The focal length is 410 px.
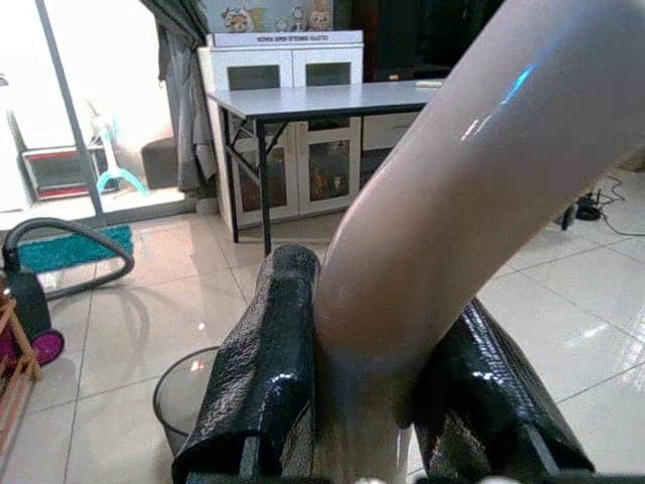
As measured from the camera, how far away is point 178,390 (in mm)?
851

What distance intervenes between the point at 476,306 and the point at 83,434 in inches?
45.64

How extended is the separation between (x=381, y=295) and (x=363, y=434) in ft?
0.103

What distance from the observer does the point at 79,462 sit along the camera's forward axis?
0.903 meters

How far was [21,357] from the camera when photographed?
1086 mm

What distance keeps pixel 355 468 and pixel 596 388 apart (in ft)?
3.961

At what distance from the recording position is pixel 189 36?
172.2cm

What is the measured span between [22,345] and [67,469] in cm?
36.6

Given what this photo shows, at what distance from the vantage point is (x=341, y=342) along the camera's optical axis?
63 mm

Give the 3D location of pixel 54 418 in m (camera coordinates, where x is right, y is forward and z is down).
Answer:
(-0.649, 1.004, 0.446)

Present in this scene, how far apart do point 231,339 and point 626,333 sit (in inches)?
57.80

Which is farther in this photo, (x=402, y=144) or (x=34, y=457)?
(x=34, y=457)

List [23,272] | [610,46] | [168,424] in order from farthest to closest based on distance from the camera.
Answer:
[23,272] > [168,424] > [610,46]

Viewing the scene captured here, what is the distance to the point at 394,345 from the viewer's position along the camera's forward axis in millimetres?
61

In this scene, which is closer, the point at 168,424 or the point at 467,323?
the point at 467,323

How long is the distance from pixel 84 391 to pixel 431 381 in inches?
49.54

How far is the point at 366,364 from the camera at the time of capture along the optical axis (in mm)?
64

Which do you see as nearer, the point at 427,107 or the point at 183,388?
the point at 427,107

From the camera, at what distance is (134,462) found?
897mm

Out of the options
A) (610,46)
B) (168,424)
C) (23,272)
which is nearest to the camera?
(610,46)

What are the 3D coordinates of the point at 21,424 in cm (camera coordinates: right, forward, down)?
(-72.6, 100.0, 45.5)

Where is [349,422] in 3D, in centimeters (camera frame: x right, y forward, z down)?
(0.5, 7.1, 3.3)

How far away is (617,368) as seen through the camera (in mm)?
1073
